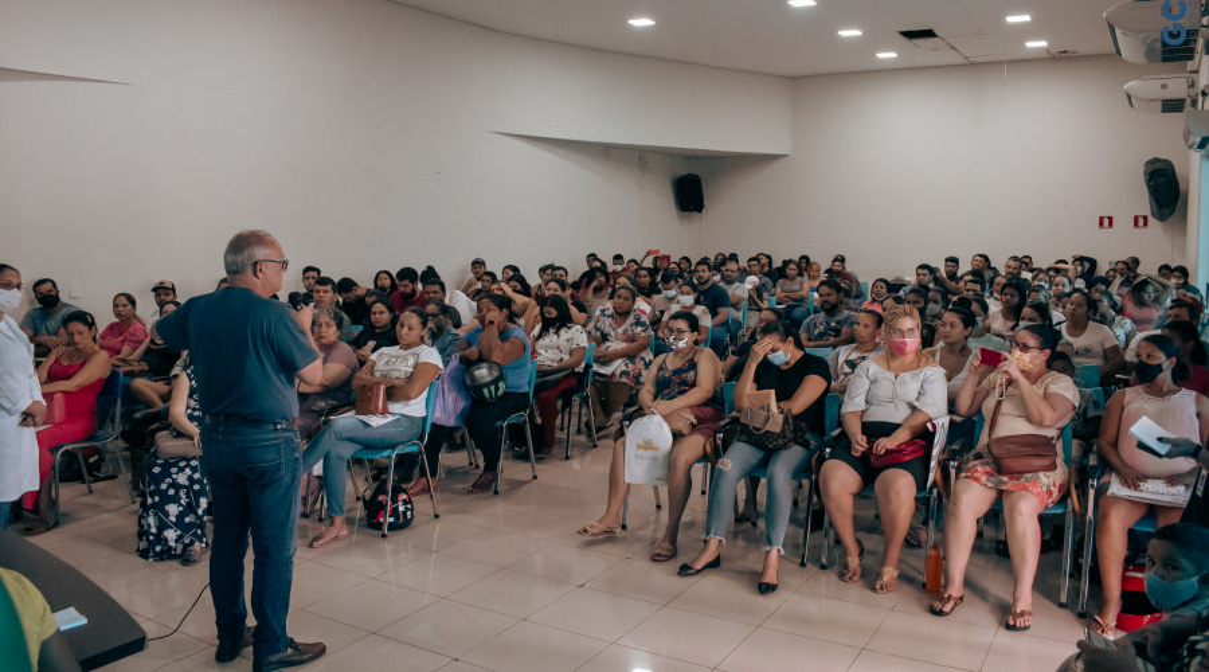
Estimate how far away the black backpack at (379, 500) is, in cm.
485.2
